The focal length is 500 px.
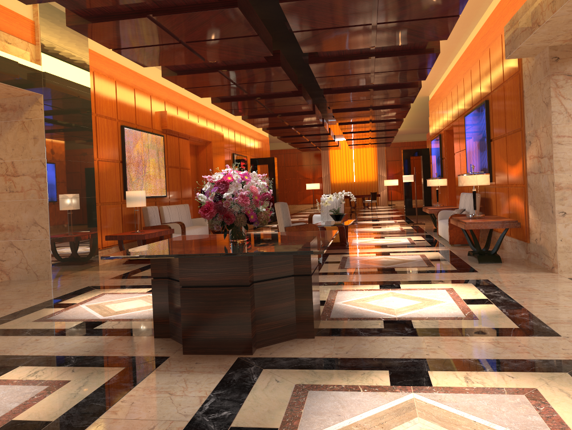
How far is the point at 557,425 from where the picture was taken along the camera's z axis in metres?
2.39

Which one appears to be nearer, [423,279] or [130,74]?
[423,279]

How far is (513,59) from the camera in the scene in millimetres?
7258

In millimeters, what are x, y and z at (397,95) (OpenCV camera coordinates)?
(2645, -2827, 11853)

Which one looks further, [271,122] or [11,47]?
[271,122]

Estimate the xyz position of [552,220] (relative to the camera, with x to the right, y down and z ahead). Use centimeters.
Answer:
(327, 7, 620)

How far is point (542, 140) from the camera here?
6.36 meters

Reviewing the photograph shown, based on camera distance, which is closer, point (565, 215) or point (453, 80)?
point (565, 215)

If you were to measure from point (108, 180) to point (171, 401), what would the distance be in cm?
719

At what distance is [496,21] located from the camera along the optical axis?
8.16 meters

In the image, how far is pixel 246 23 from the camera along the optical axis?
6.28 meters

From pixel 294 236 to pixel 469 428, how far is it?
2.35 meters

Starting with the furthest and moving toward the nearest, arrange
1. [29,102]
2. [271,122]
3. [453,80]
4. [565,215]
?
[271,122] → [453,80] → [29,102] → [565,215]

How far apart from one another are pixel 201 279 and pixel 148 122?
823 cm

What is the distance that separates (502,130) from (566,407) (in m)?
6.26

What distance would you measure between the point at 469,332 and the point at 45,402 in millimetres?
2968

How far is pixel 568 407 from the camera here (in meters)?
2.57

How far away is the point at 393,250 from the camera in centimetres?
901

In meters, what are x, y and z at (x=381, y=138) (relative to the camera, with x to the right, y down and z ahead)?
(4.28, -3.43, 22.45)

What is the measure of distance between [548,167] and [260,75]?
201 inches

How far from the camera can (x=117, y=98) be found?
9.75 m

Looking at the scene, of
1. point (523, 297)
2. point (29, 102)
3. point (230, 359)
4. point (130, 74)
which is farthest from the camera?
point (130, 74)

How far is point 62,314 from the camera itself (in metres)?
5.18
